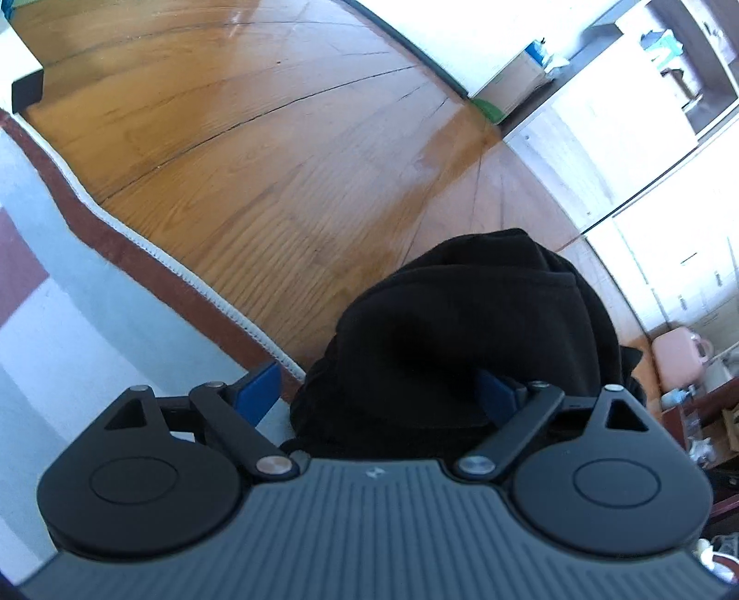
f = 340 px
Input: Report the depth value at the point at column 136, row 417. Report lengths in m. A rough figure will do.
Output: 0.08 m
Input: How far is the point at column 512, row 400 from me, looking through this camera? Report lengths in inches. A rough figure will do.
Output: 4 in
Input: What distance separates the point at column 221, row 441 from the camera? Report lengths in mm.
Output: 72 mm
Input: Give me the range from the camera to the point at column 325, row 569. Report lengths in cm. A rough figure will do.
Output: 4 cm
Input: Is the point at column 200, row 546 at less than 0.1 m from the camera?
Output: yes
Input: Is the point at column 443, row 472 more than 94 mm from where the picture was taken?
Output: no
